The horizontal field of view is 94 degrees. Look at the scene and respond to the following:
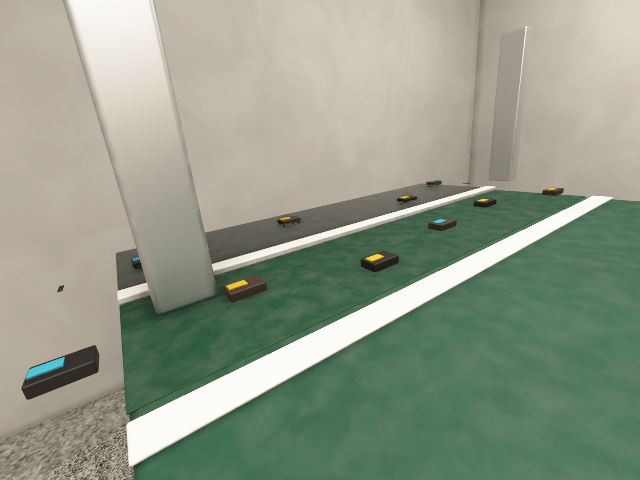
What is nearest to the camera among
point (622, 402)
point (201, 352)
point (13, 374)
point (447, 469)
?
point (447, 469)

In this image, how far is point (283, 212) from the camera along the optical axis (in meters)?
1.69

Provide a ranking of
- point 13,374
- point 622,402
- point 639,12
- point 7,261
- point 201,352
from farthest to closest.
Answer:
1. point 639,12
2. point 13,374
3. point 7,261
4. point 201,352
5. point 622,402

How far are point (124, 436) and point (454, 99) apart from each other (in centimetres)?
286.2

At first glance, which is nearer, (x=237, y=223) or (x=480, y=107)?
(x=237, y=223)

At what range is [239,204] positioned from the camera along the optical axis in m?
1.53

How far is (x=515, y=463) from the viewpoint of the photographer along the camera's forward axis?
269 mm

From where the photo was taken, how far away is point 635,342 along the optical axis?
0.40 metres

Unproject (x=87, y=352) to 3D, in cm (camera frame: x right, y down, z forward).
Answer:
(-35.1, 17.0, 44.8)

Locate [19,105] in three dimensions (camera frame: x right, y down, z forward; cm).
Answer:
(-103.4, -46.3, 101.9)

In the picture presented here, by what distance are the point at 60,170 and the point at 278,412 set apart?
1.29 meters

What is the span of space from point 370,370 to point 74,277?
1340 mm

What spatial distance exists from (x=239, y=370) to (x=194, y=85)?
131.9 centimetres

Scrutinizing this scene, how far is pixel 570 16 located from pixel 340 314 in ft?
8.46

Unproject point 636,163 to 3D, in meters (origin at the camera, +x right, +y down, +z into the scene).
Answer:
(1.922, -0.465, 1.800)

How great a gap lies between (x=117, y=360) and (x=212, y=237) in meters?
0.85

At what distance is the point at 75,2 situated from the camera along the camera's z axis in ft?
1.36

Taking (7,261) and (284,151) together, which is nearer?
(7,261)

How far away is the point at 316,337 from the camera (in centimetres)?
46.0

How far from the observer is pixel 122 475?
39.66 inches

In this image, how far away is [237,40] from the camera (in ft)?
4.47

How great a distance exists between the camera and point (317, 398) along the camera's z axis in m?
0.36
